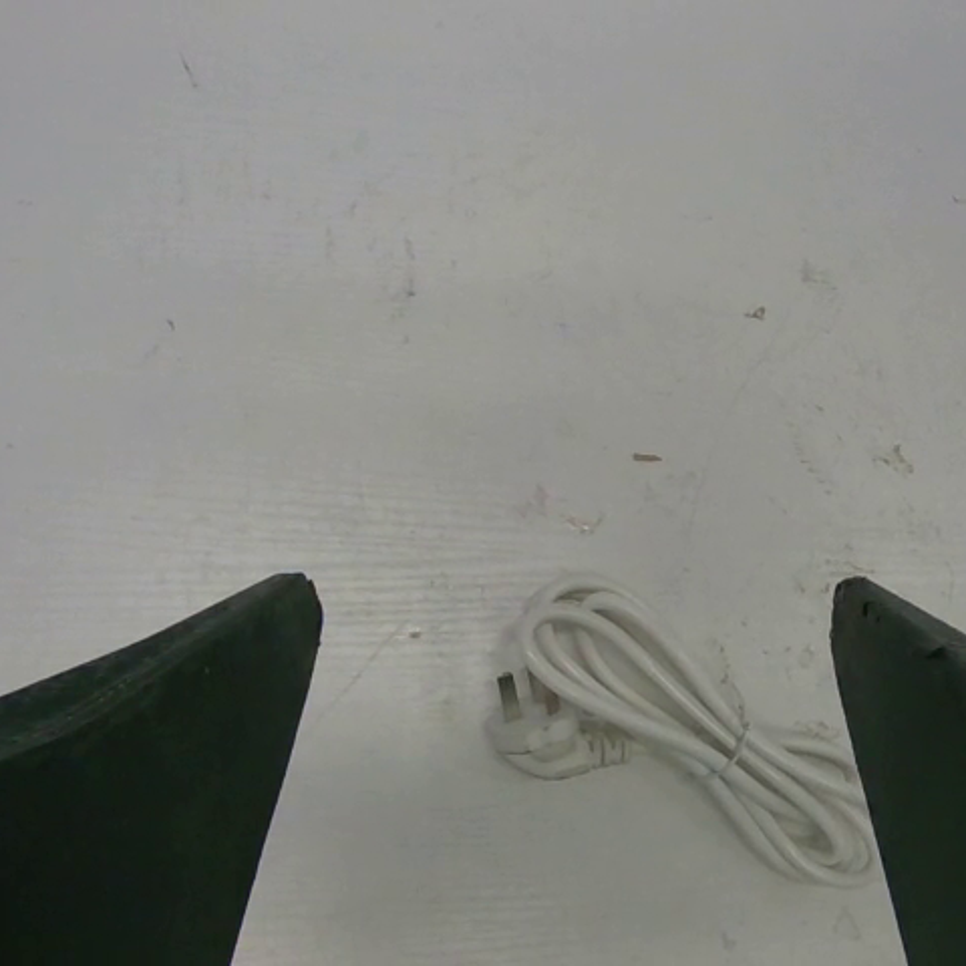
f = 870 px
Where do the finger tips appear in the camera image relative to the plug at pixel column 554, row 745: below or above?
The finger tips appear above the plug at pixel column 554, row 745 in the camera image.
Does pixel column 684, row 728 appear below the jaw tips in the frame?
Yes.
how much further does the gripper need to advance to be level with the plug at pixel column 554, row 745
Close to 6.1 centimetres.
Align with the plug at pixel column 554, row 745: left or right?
Pretty sure it's left.
